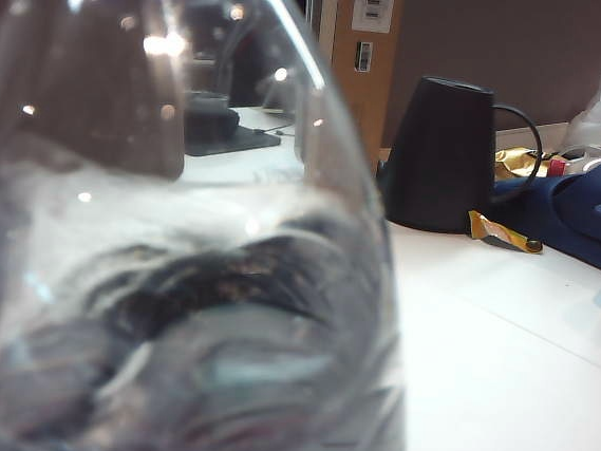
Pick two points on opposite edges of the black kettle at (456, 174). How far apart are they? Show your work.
Actual size ≈ 17.2 cm
Edge pixels: (433, 230), (493, 92)
Apparent size = √((493 - 433)² + (230 - 92)²) = 150 px
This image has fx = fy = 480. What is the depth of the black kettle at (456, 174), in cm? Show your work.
Distance = focal length × actual size / apparent size = 480 × 17.2 / 150 = 55.0 cm
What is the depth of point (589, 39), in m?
1.06
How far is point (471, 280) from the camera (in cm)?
47.7
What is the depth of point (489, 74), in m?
0.91
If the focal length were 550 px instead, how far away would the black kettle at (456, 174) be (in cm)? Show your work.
Distance = focal length × actual size / apparent size = 550 × 17.2 / 150 = 63.1 cm
